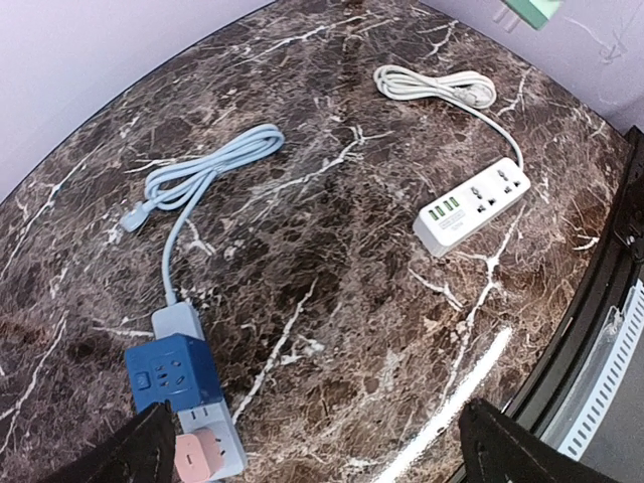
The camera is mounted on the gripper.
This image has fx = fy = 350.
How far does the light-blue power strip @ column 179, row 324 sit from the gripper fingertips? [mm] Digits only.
256
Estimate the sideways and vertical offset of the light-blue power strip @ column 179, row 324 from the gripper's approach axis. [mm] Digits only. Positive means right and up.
(-133, -112)
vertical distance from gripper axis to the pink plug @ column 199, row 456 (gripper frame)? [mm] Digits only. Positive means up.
-158
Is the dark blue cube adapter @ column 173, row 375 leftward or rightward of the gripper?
left
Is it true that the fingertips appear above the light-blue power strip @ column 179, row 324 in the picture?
no
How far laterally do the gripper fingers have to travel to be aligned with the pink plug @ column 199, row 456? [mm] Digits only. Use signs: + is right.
-92
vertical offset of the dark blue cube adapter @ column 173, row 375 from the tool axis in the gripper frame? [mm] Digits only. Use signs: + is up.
-102
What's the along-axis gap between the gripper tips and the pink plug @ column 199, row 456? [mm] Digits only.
75
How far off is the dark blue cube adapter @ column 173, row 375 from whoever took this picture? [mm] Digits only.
236
